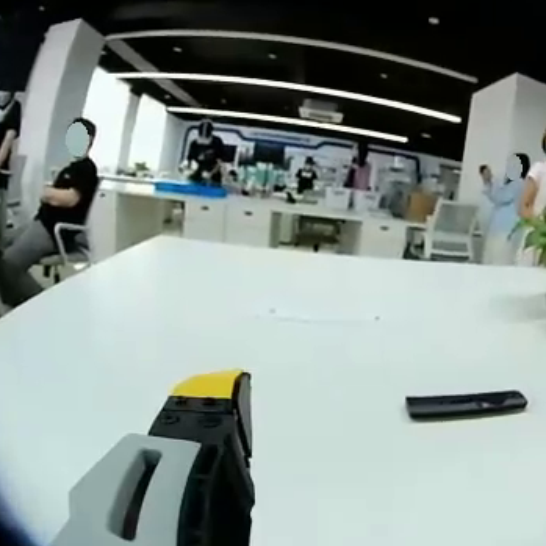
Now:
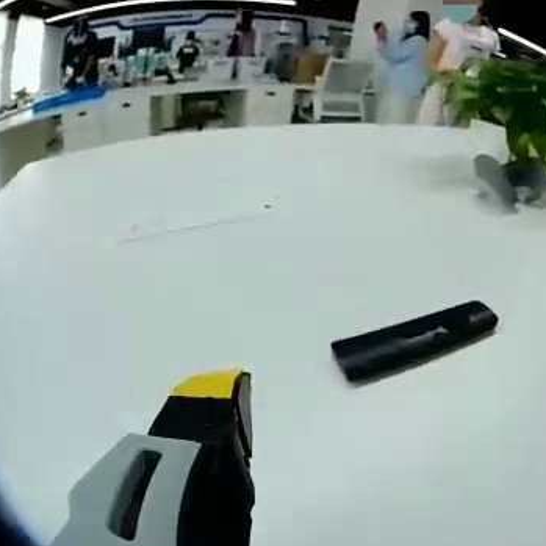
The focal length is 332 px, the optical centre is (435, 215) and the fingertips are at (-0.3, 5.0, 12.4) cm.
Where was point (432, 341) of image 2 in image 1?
[477, 408]
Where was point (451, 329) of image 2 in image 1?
[491, 403]
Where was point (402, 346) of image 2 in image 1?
[455, 407]
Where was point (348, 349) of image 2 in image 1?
[417, 402]
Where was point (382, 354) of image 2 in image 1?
[440, 409]
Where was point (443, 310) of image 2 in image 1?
[490, 392]
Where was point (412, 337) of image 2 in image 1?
[463, 403]
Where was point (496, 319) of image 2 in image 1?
[526, 403]
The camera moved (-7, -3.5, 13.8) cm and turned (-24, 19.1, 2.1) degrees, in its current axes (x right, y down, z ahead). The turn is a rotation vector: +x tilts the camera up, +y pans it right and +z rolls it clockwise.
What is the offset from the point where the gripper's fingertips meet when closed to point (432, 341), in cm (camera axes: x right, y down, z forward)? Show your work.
Match in image 1: (477, 408)
Lens distortion: too large to triangulate
Depth ≈ 25.1 cm
Right of the camera ≈ -0.2 cm
Down from the camera ≈ 10.1 cm
From the fingertips = (right, down, depth) - fingertips = (-0.2, 10.1, 25.1) - (-0.3, 5.0, 12.4) = (0.1, 5.1, 12.7) cm
Would the fingertips close on that exact spot? no
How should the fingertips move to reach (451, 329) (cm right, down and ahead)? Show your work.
Match in image 1: (491, 403)
Lens distortion: too large to triangulate
Depth ≈ 26.7 cm
Right of the camera ≈ 1.4 cm
Down from the camera ≈ 9.6 cm
From the fingertips = (right, down, depth) - fingertips = (1.4, 9.6, 26.7) - (-0.3, 5.0, 12.4) = (1.7, 4.6, 14.3) cm
Would the fingertips close on that exact spot? no
